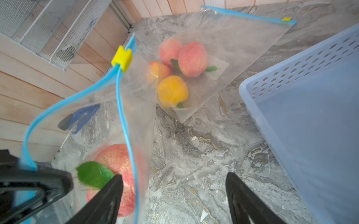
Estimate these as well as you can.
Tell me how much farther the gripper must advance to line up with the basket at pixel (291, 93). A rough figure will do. About 6 inches.
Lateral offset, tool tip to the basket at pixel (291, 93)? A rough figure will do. 9 inches right.
